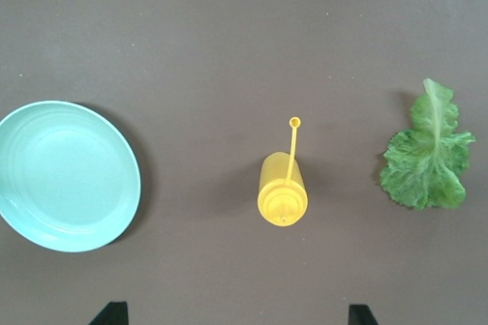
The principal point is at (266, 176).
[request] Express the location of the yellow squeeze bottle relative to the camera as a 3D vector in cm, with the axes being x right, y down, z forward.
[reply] [1.4, 1.8, 34.2]
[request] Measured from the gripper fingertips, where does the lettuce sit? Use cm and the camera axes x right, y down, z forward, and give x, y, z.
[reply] [21.0, -8.5, 30.1]
